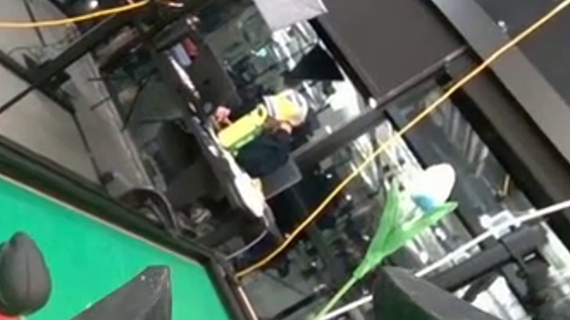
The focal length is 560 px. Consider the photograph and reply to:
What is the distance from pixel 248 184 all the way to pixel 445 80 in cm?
174.7

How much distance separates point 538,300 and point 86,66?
3542 millimetres

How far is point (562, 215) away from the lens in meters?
3.370

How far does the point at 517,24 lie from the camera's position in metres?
3.537

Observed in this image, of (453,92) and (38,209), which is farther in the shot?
(453,92)

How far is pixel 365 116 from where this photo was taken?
3.656 meters

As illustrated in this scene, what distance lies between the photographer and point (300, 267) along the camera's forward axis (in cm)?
358.1

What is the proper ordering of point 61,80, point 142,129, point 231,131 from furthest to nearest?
point 142,129, point 61,80, point 231,131

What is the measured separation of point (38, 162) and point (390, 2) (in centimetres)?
353.4

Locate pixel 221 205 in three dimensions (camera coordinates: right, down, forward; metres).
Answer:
(-0.310, 0.218, 2.648)

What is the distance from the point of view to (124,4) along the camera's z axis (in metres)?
2.497

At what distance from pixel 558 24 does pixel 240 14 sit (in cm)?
194.3

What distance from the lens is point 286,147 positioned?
3.251m

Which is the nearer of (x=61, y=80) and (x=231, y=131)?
(x=231, y=131)

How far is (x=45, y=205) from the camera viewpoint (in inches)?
18.51

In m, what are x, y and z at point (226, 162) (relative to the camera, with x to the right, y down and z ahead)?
(-0.245, 0.011, 2.282)

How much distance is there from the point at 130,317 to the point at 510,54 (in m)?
3.736

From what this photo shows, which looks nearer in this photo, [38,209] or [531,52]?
[38,209]

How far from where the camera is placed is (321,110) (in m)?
3.756

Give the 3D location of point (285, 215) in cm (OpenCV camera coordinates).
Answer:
(-1.1, 36.1, 360.3)

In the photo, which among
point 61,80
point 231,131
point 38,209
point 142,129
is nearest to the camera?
point 38,209

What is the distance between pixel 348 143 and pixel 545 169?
43.79 inches

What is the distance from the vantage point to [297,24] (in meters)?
3.864
